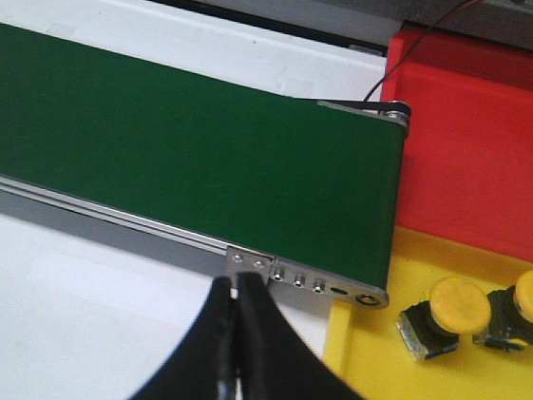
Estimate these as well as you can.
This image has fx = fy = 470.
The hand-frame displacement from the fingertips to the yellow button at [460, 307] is 0.14 m right, 0.11 m down and 0.16 m forward.
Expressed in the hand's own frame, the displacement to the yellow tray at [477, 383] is 0.18 m right, 0.19 m down and 0.18 m forward.
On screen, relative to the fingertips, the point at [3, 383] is lower.
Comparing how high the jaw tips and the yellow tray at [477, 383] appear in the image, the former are higher.
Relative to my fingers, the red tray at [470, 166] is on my right.
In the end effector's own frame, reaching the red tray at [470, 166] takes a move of 0.22 m right, 0.07 m down and 0.34 m forward.
